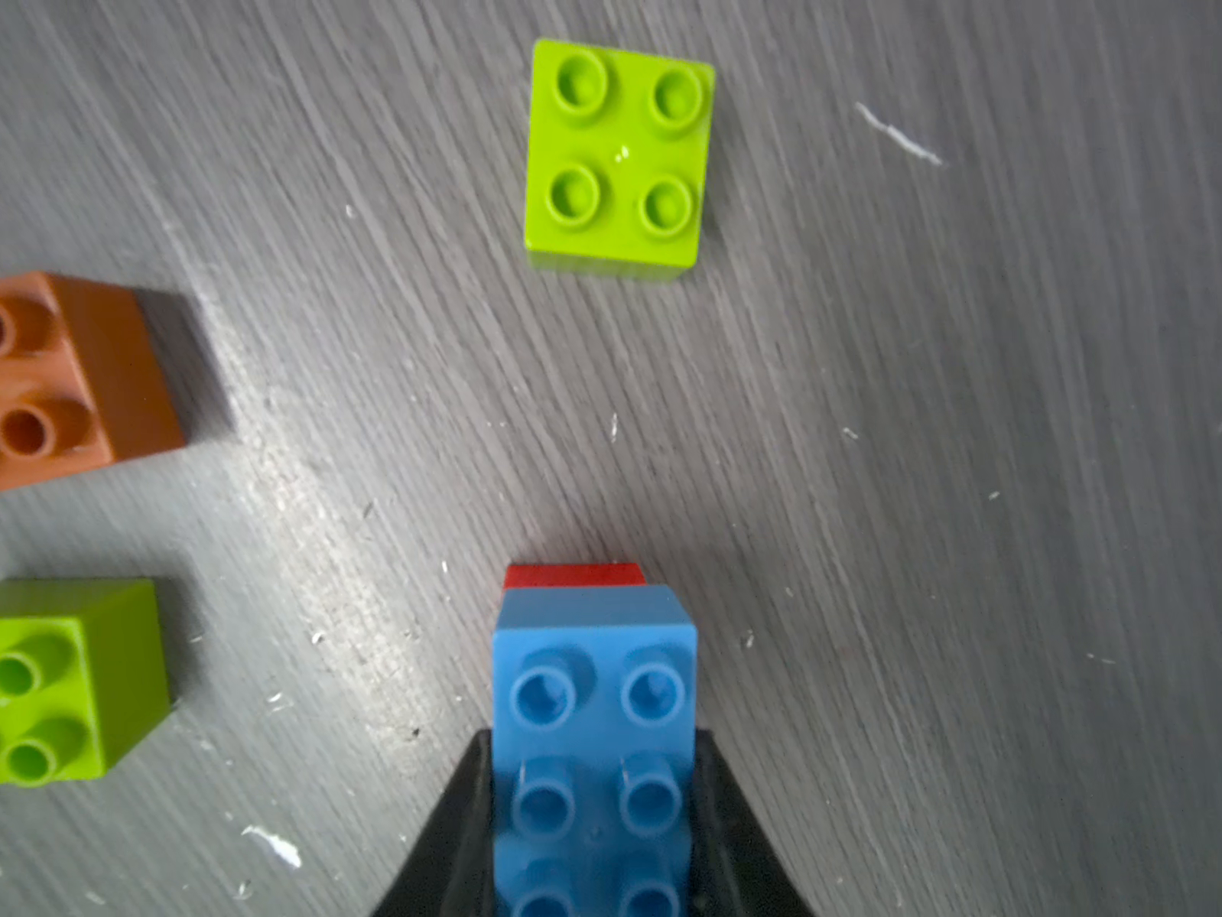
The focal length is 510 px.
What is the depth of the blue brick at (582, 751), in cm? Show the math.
True size ≈ 3.0 cm
Opposite edges: (492, 751), (693, 751)
Size in the image = 693 − 492 = 201 px
Distance = focal length × true size / size in the image = 510 × 3.0 / 201 = 7.6 cm
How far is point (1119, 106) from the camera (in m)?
0.114
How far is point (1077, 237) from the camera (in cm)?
11.8
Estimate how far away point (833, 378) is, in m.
0.119
